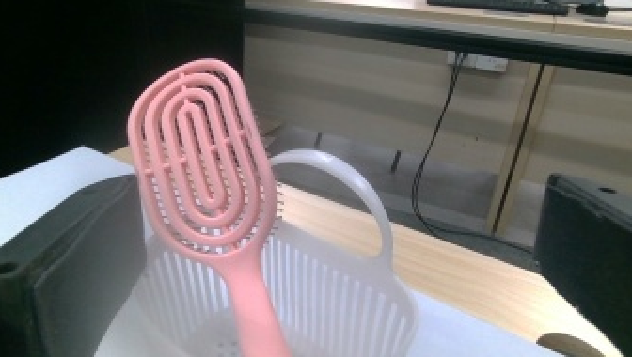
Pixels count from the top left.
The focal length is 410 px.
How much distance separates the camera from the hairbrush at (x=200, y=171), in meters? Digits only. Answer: 0.216
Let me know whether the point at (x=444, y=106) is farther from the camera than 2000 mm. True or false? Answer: False
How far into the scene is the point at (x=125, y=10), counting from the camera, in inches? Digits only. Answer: 50.2
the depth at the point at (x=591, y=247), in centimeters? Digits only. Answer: 7.8
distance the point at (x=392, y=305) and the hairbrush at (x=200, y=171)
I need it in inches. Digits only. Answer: 4.6
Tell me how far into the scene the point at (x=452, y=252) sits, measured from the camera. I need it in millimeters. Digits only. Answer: 393
